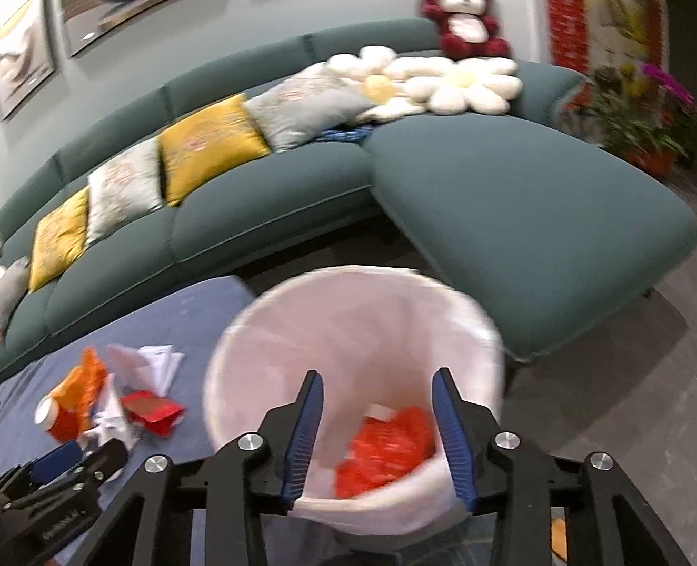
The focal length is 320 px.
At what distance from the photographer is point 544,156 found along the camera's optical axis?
0.731m

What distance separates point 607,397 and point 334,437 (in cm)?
69.6

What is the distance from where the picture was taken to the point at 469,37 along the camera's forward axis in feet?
4.118

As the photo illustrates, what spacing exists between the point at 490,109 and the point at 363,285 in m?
1.120

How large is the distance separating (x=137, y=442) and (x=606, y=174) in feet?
3.648

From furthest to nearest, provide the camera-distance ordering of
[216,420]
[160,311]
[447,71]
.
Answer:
1. [447,71]
2. [160,311]
3. [216,420]

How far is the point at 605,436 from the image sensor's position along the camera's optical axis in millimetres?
526

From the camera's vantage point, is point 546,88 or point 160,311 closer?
point 160,311

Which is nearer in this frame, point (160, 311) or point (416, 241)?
point (160, 311)

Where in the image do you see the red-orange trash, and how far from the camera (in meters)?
(386, 446), 0.341 meters

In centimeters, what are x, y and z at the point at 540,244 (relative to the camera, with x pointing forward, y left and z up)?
(51.1, -34.1, 7.4)

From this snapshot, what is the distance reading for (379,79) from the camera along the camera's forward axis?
126.9cm

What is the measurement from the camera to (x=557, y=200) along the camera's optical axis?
586mm

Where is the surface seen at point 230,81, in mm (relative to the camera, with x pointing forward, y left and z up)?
(1240, 567, 935)

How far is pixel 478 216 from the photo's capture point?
0.601m

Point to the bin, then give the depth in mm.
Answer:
(355, 335), 393 mm

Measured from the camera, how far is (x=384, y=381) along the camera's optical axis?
412 mm

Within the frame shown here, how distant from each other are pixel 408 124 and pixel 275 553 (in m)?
1.230

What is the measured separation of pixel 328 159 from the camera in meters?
1.004
